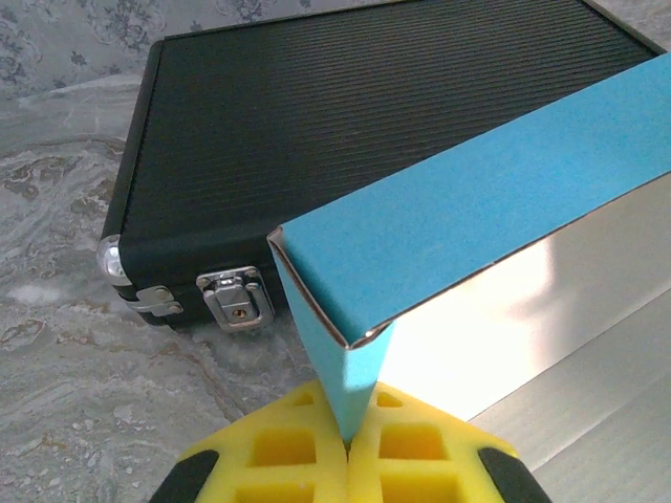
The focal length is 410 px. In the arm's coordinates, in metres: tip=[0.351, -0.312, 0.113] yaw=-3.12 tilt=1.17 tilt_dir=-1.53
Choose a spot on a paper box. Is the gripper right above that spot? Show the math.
Paper box: at (472, 210)
Where the gripper would land: (346, 406)
Error right in the image ≈ 0.024 m
Error up in the image ≈ 0.016 m
Image right, in the arm's axes = (cos(yaw), sin(yaw)) = (cos(-3.12), sin(-3.12)) = (-1.000, -0.022)
Image up, in the arm's axes = (-sin(yaw), cos(yaw)) = (0.022, -1.000)
Move = error right · image right + error up · image up = 0.024 · (-1.000, -0.022) + 0.016 · (0.022, -1.000) = (-0.024, -0.017) m
Goal = tip + move = (0.351, -0.312) + (-0.024, -0.017) = (0.327, -0.329) m
Length of the move = √((-0.024)² + (-0.017)²) = 0.029 m
Lined up (within 0.02 m)? 0.029 ≥ 0.02, so no
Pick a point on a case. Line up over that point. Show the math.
Case: at (346, 115)
Where the gripper would land: (346, 406)
Error right in the image ≈ -0.001 m
Error up in the image ≈ 0.153 m
Image right, in the arm's axes = (cos(yaw), sin(yaw)) = (cos(-3.12), sin(-3.12)) = (-1.000, -0.022)
Image up, in the arm's axes = (-sin(yaw), cos(yaw)) = (0.022, -1.000)
Move = error right · image right + error up · image up = -0.001 · (-1.000, -0.022) + 0.153 · (0.022, -1.000) = (0.004, -0.153) m
Goal = tip + move = (0.351, -0.312) + (0.004, -0.153) = (0.355, -0.465) m
Length of the move = √(0.004² + (-0.153)²) = 0.153 m
Lined up already (within 0.02 m)? 0.153 ≥ 0.02, so no
